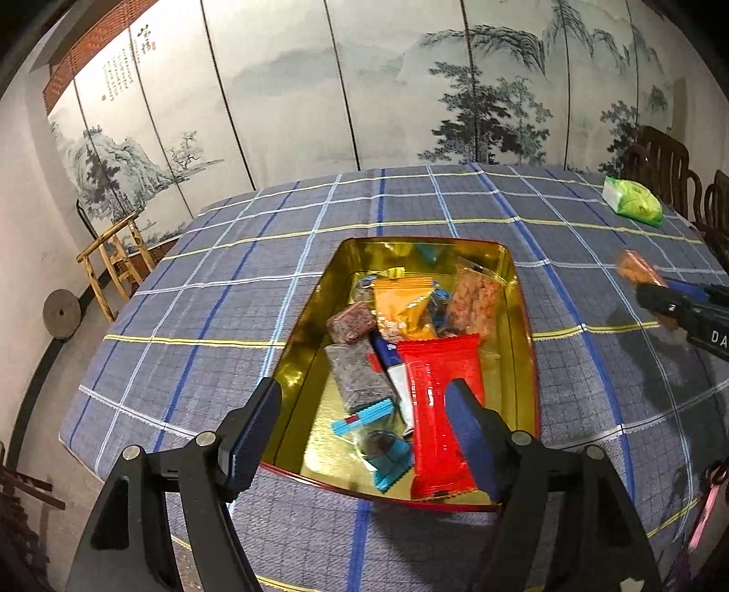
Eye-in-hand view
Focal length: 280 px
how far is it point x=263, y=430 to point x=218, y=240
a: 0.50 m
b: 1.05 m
a
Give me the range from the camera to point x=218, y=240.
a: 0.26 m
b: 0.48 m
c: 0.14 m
b
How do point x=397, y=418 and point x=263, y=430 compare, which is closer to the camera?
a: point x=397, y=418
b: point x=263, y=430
b
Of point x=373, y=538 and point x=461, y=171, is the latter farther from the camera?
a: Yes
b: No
a
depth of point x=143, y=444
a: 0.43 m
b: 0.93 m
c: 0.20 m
c
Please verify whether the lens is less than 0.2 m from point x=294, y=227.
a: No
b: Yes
a
